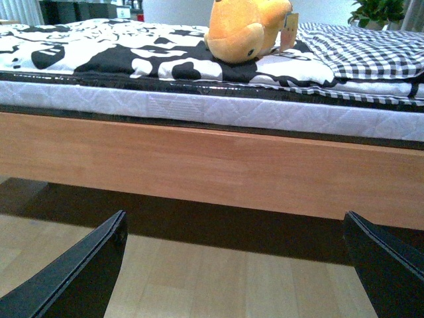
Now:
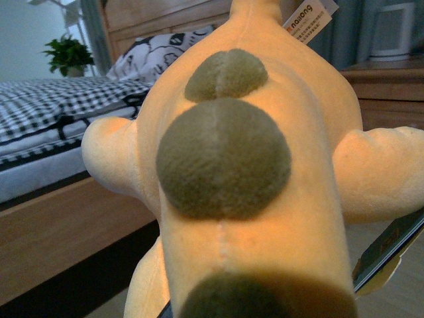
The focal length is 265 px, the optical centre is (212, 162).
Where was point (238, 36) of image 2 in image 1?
out of view
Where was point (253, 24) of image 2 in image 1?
out of view
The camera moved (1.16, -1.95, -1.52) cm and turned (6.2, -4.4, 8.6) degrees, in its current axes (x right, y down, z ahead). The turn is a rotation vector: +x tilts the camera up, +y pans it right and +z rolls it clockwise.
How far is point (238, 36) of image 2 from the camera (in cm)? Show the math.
Same point in image 1: out of view, so can't triangulate
Estimated depth ≈ 12.1 cm
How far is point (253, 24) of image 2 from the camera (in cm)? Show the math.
Same point in image 1: out of view, so can't triangulate
Estimated depth ≈ 12.8 cm
